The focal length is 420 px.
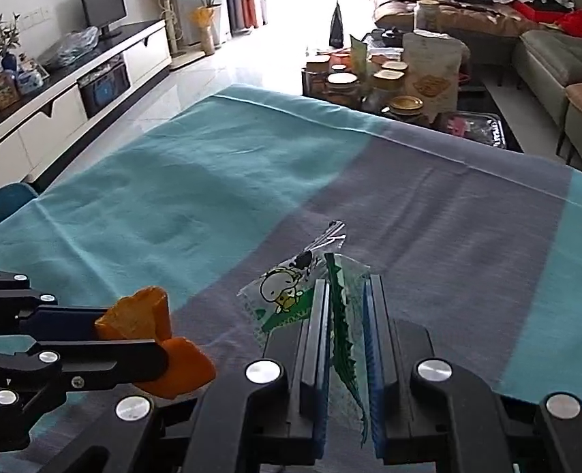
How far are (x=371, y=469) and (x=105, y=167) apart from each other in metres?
0.32

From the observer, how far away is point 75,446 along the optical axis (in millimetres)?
61

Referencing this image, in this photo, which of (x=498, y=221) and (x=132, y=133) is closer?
(x=498, y=221)

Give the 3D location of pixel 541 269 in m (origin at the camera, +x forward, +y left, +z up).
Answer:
(0.215, -0.146, -0.023)

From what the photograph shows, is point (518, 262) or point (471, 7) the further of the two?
point (471, 7)

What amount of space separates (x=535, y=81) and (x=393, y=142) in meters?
1.75

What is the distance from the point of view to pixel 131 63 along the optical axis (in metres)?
2.29

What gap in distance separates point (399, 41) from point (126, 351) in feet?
4.82

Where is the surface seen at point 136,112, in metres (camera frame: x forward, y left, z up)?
(2.323, 0.943, 0.716)

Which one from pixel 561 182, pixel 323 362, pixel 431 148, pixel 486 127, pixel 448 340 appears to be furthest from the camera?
pixel 486 127

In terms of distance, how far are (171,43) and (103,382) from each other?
3193mm

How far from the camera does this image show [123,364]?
141 mm

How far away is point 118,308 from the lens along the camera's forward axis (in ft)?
0.55

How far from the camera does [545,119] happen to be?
5.626ft

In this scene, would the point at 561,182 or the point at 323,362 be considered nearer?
the point at 323,362

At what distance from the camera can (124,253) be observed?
26.7 centimetres

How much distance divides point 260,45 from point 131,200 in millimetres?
3121

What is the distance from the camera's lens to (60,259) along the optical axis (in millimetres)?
264

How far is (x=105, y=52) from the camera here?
205.6 cm

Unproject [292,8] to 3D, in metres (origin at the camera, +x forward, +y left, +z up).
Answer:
(3.441, 0.036, 2.069)

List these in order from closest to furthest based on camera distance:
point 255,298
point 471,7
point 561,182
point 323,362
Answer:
1. point 323,362
2. point 255,298
3. point 561,182
4. point 471,7

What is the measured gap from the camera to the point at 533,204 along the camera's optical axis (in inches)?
9.99

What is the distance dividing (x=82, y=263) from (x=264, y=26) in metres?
3.75
